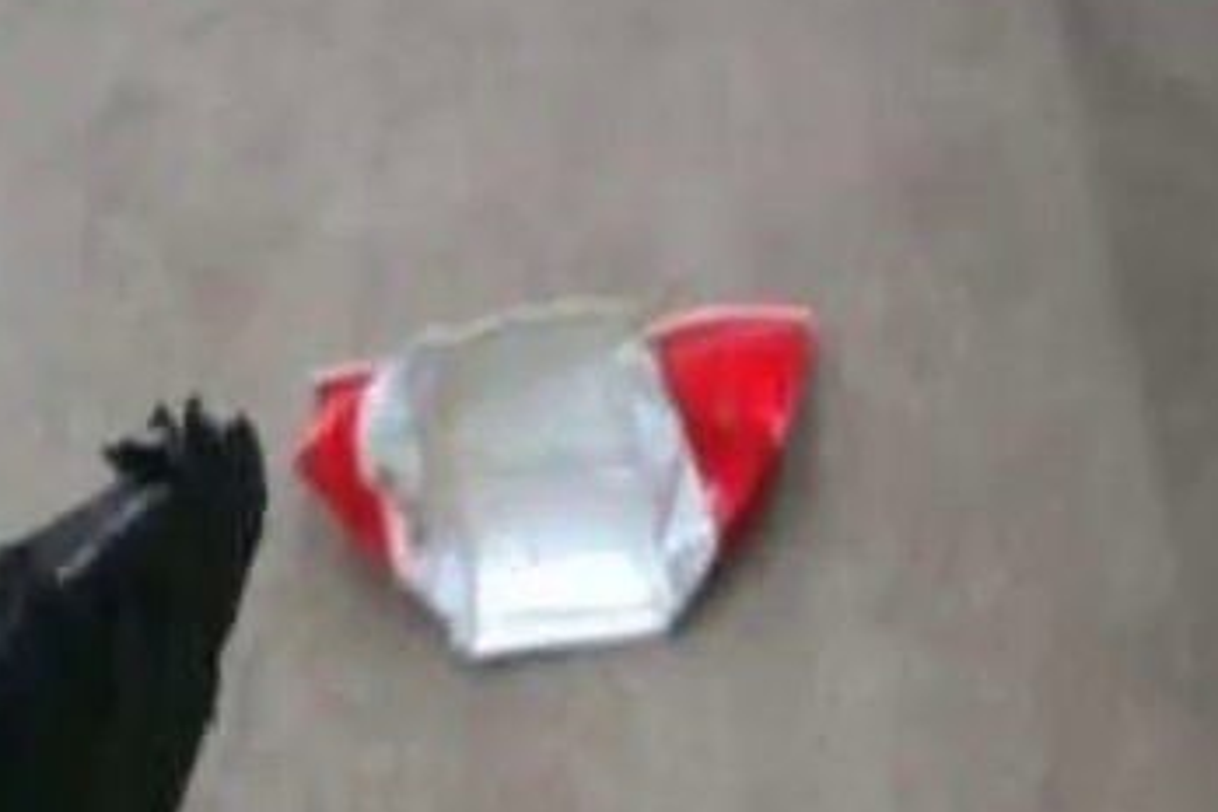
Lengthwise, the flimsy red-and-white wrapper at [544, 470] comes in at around 135 millimetres.
